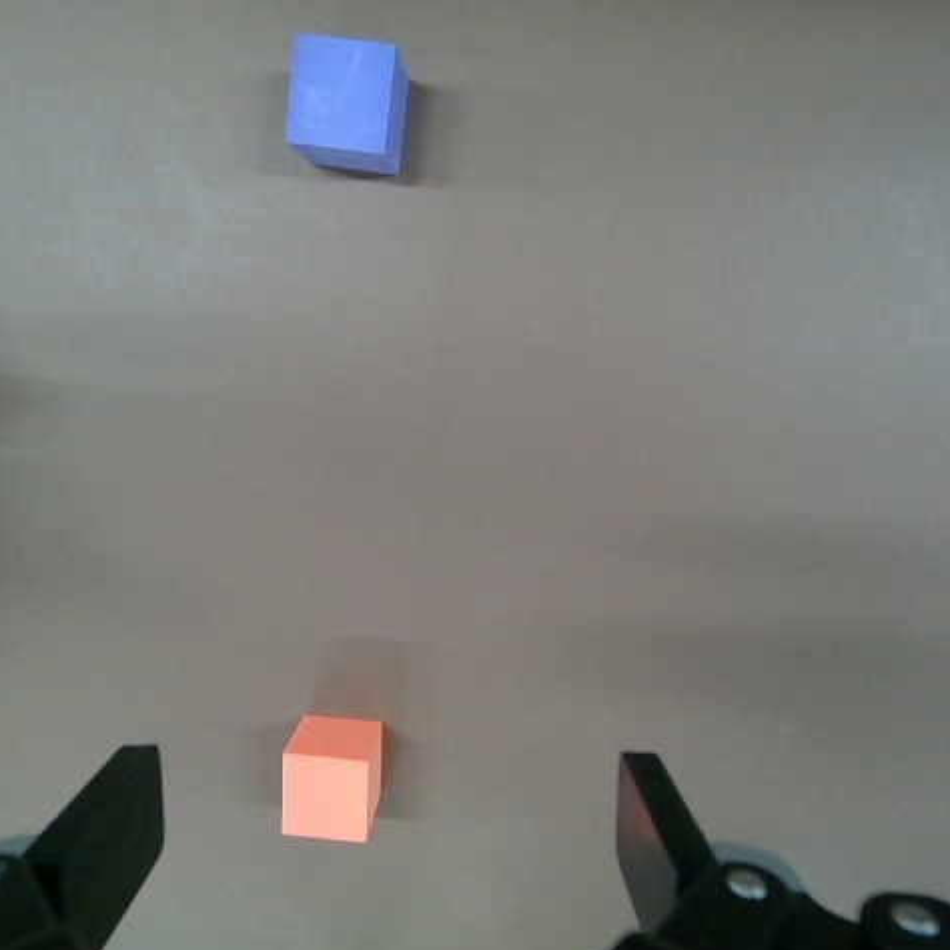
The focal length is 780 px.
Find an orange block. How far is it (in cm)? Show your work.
Location: (335, 776)
Opposite edges: (325, 838), (336, 718)
Size in pixels = √((336 − 325)² + (838 − 718)²) = 121 px
Physical size ≈ 8.2 cm
Depth = focal length × physical size ÷ size in pixels = 780 × 8.2 ÷ 121 = 52.9 cm
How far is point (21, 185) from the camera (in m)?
0.526
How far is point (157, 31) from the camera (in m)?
0.502
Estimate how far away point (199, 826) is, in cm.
61.5
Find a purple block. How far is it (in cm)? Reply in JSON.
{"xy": [347, 103], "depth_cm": 44.5}
